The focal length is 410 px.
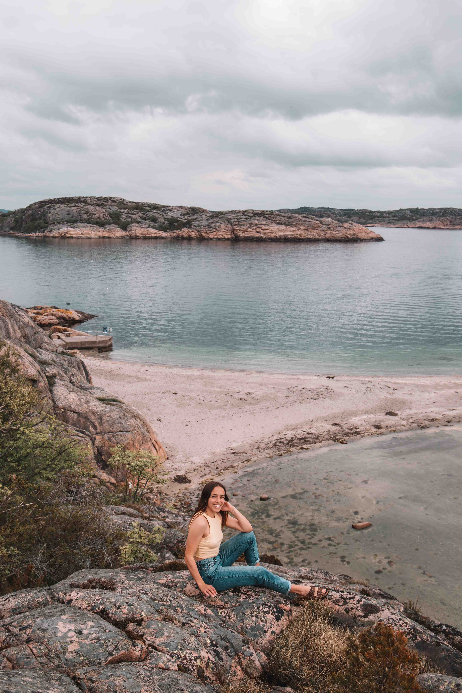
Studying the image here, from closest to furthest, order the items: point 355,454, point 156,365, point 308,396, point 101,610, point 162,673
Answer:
1. point 162,673
2. point 101,610
3. point 355,454
4. point 308,396
5. point 156,365

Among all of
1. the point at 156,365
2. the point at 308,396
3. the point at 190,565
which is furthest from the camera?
the point at 156,365

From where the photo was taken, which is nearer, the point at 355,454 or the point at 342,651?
the point at 342,651

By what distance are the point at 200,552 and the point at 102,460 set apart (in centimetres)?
935

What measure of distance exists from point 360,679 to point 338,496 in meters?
10.7

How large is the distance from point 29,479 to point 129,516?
2.66 m

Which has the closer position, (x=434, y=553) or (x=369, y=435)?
(x=434, y=553)

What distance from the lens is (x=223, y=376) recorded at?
2884cm

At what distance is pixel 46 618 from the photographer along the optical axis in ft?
14.1

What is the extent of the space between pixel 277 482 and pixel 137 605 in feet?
36.8

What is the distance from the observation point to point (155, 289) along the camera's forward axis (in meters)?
67.0

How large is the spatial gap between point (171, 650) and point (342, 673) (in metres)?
1.80

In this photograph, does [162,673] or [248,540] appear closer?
[162,673]

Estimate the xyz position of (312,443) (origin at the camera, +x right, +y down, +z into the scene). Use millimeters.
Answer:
(3700, 4410, 18812)

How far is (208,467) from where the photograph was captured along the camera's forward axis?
16.7 meters

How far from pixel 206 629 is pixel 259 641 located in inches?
28.1

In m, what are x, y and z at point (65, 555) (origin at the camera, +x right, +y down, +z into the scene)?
(-2.72, 3.42, 6.76)

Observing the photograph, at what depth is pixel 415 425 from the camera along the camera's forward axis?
2058 centimetres

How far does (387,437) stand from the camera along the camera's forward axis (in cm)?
1925

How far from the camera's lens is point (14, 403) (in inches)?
345

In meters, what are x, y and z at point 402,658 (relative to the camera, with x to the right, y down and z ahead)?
(1.66, 3.01, 3.97)

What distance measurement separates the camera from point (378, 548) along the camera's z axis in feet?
38.4

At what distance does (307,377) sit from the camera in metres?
28.9
